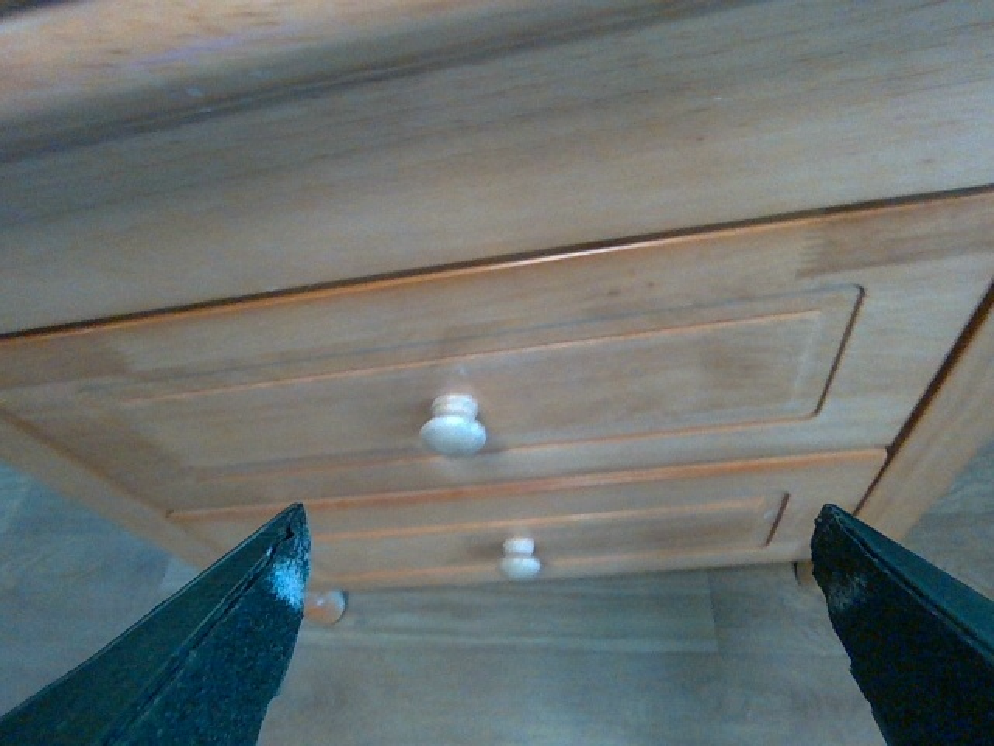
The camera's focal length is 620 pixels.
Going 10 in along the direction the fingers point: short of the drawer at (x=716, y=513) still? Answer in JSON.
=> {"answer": false}
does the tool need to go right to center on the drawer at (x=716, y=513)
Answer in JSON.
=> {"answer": true}
